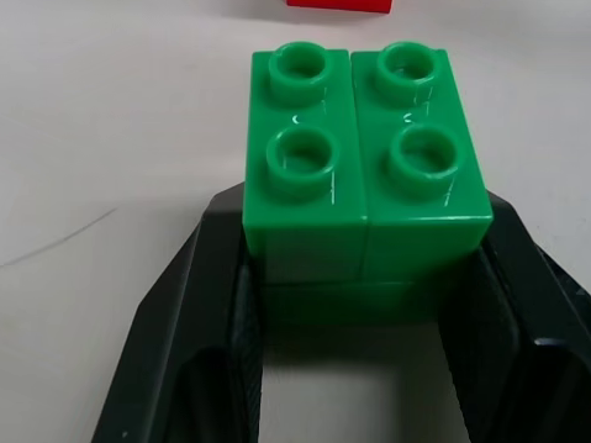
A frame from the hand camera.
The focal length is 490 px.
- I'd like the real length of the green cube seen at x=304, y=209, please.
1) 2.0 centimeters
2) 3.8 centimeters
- 2)
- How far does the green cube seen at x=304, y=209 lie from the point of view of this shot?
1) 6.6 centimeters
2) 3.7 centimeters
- 1)
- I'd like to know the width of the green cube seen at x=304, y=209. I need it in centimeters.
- 1.6 centimeters.
